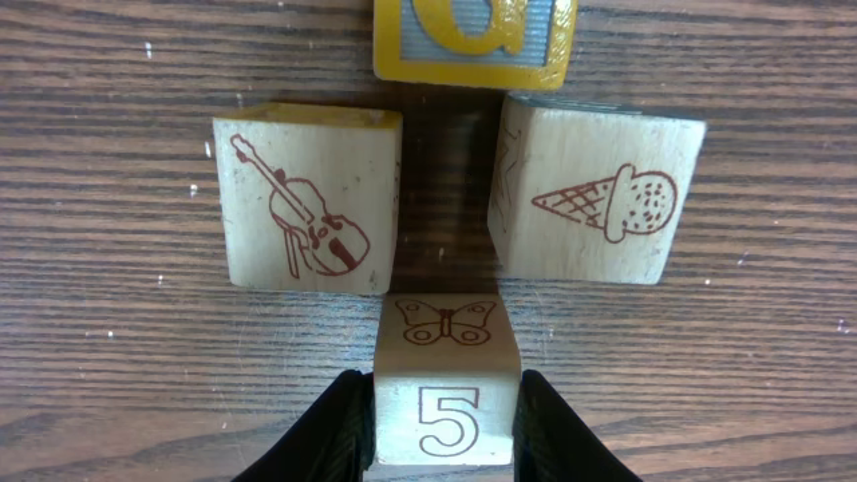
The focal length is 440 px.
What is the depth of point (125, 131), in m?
0.099
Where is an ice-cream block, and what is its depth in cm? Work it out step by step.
Location: (596, 159)
Endpoints: (581, 279), (605, 105)
Span in the image = sqrt((605 - 581)^2 + (279 - 105)^2) = 176 px
True span ≈ 3.1 cm
Distance = focal length * true span / span in the image = 440 * 3.1 / 176 = 7.8 cm
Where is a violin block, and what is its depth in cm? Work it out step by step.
Location: (308, 155)
Endpoints: (222, 194), (397, 202)
Span in the image = sqrt((397 - 222)^2 + (202 - 194)^2) = 175 px
True span ≈ 3.0 cm
Distance = focal length * true span / span in the image = 440 * 3.0 / 175 = 7.5 cm
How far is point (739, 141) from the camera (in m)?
0.101
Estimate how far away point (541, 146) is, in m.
0.071
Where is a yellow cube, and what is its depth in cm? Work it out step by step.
Location: (453, 42)
Endpoints: (374, 44), (571, 44)
Span in the image = 571 - 374 = 197 px
True span ≈ 3.0 cm
Distance = focal length * true span / span in the image = 440 * 3.0 / 197 = 6.7 cm
